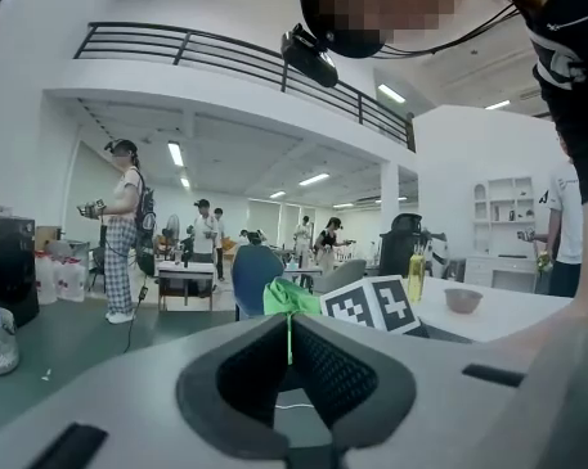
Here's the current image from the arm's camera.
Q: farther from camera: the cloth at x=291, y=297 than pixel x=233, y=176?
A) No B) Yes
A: A) No
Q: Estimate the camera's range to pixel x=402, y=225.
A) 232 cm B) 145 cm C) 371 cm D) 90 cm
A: B) 145 cm
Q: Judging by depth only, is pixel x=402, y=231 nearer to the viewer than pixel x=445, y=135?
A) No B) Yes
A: B) Yes
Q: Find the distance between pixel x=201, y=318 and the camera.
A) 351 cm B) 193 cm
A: B) 193 cm
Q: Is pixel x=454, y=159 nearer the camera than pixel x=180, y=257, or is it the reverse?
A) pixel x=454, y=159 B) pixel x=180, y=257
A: B) pixel x=180, y=257
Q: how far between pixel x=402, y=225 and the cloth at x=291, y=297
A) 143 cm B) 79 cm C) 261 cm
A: A) 143 cm
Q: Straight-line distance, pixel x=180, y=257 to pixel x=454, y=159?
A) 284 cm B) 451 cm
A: B) 451 cm
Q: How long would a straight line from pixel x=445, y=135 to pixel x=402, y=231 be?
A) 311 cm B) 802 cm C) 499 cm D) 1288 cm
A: A) 311 cm
